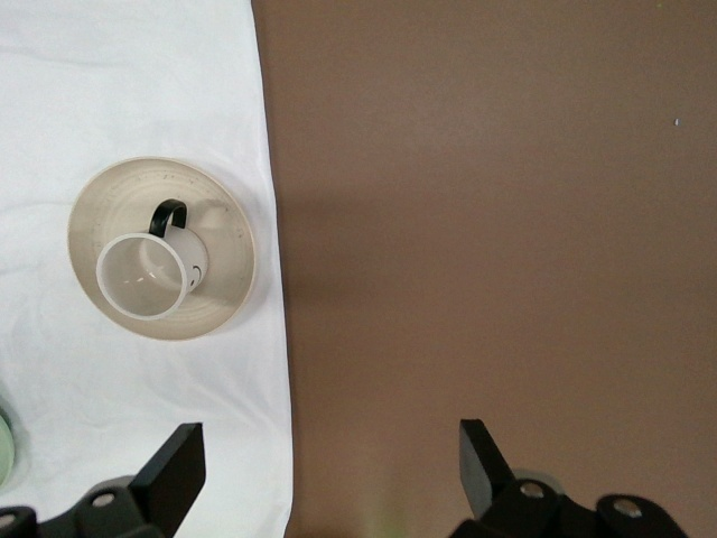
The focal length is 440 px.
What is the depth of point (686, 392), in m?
0.594
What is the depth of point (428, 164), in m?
0.518
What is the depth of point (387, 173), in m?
0.521
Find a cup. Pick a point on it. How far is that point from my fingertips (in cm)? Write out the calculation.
Where the fingertips would meet: at (332, 428), depth ≈ 16.4 cm
Cup: at (148, 271), depth ≈ 54.3 cm
Ahead = object depth − fingertip depth = 54.3 − 16.4 = 37.9 cm
Right of the fingertips ≈ -25.7 cm
Down from the fingertips ≈ -5.8 cm
Distance = √(ahead² + right² + down²) = √(37.9² + (-25.7)² + (-5.8)²) = 46.2 cm
